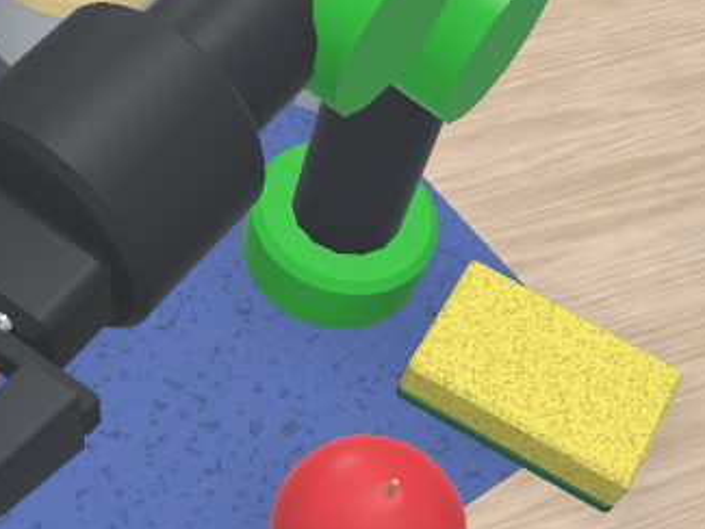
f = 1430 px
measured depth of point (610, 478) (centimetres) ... 57.6
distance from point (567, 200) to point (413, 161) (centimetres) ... 15.2
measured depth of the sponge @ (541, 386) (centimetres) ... 59.2
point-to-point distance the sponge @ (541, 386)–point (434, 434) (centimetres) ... 4.8
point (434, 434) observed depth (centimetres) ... 60.0
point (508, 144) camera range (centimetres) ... 69.8
